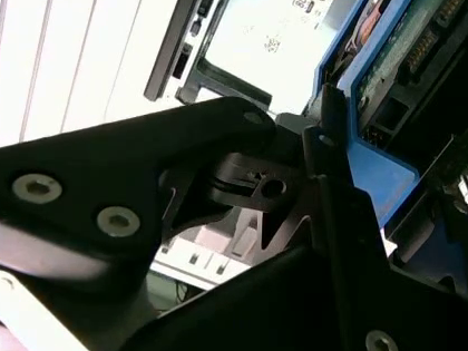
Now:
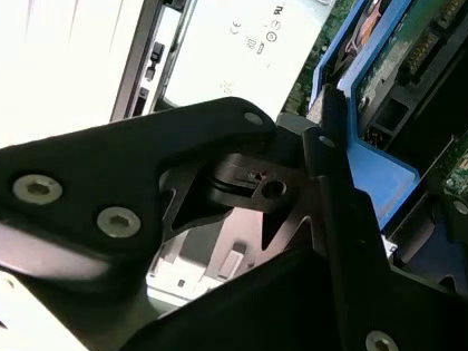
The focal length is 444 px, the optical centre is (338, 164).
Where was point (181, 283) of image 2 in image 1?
[193, 260]
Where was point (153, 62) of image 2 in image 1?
[199, 17]
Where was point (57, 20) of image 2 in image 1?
out of view
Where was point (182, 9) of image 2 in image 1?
out of view
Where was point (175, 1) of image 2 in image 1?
out of view
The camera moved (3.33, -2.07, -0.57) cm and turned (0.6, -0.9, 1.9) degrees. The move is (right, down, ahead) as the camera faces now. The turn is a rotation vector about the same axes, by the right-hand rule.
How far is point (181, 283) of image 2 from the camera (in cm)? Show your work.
Match in image 1: (193, 260)
Lens distortion: small
With the camera's turn undone = (193, 260) rotated by (-0.6, 0.9, -1.9) degrees = (204, 269)
Disparity in x = 204 − 181 = 23 px
Pixels from centre = 204 − 338 = -134 px
Depth = (focal length × move right − pixels from centre × move ahead) ÷ disparity = (444 × 3.33 − (-134) × (-0.57)) ÷ 23 = (1478.52 − 76.38) ÷ 23 = 1402.14 ÷ 23 = 61.0 cm
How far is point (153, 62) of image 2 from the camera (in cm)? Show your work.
Match in image 1: (199, 17)
Lens distortion: small
With the camera's turn undone = (199, 17) rotated by (-0.6, 0.9, -1.9) degrees = (202, 27)
Disparity in x = 202 − 153 = 49 px
Pixels from centre = 202 − 338 = -136 px
Depth = (focal length × move right − pixels from centre × move ahead) ÷ disparity = (444 × 3.33 − (-136) × (-0.57)) ÷ 49 = (1478.52 − 77.52) ÷ 49 = 1401 ÷ 49 = 28.6 cm
